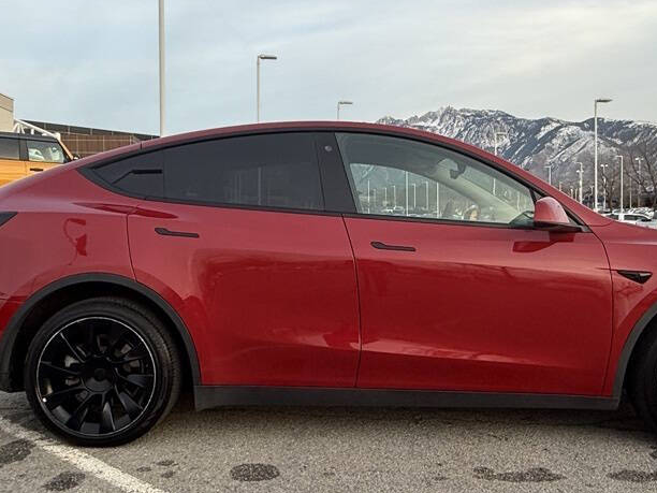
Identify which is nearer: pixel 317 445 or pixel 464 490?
pixel 464 490

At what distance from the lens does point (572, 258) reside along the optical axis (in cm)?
317

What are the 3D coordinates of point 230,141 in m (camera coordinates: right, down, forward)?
(-0.54, -0.59, 3.59)

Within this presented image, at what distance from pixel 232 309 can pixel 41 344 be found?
101 centimetres

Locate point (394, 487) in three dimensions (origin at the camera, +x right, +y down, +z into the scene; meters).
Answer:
(0.30, 1.08, 2.89)

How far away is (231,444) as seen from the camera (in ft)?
11.5

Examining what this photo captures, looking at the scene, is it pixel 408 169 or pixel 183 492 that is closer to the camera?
pixel 183 492

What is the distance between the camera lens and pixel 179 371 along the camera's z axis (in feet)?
11.2

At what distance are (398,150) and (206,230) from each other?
1.12 metres

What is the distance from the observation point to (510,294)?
315cm

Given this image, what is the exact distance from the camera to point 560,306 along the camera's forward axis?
314cm

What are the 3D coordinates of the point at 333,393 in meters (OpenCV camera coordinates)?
(0.03, 0.75, 3.32)

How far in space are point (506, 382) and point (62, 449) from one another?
2.33 m

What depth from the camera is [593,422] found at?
3672mm

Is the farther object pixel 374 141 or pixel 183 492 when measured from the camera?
pixel 374 141

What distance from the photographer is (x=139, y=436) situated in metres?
3.46

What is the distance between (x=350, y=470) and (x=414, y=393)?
49 centimetres

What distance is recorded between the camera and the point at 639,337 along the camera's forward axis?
10.4 ft

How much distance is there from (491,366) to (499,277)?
0.45m

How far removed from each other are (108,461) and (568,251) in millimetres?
2528

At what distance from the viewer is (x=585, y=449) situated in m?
3.27
